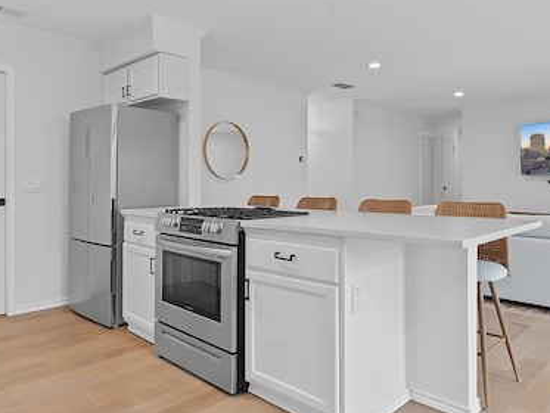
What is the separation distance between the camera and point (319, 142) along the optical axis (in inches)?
289

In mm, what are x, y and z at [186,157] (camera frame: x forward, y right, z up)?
(3732, -724, 403)

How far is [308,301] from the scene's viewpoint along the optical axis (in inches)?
81.8

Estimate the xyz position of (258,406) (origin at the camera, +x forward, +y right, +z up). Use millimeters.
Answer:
(2279, -85, -954)

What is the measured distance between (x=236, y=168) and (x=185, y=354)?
2.85 meters

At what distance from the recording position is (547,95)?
6706mm

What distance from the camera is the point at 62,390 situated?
238 cm

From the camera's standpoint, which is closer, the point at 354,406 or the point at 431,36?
the point at 354,406

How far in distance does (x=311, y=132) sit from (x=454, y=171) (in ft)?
11.2

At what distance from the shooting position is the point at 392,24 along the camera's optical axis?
12.1 ft

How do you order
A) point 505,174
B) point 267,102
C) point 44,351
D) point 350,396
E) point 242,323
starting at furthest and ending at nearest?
point 505,174
point 267,102
point 44,351
point 242,323
point 350,396

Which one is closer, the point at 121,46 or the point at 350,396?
the point at 350,396

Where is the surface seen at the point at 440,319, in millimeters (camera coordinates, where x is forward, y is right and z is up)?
(2225, 747, -512)

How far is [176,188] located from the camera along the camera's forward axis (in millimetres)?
3770

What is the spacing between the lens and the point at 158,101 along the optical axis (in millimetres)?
3770

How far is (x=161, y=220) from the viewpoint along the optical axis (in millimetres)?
2806

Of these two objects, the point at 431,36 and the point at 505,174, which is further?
the point at 505,174

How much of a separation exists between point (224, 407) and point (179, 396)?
26 centimetres

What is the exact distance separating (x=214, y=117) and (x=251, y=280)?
3.08 m

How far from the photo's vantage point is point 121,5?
3090mm

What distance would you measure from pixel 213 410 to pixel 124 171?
1851mm

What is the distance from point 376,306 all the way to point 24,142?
3.00 meters

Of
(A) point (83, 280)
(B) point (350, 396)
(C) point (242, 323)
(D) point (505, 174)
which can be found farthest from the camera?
(D) point (505, 174)
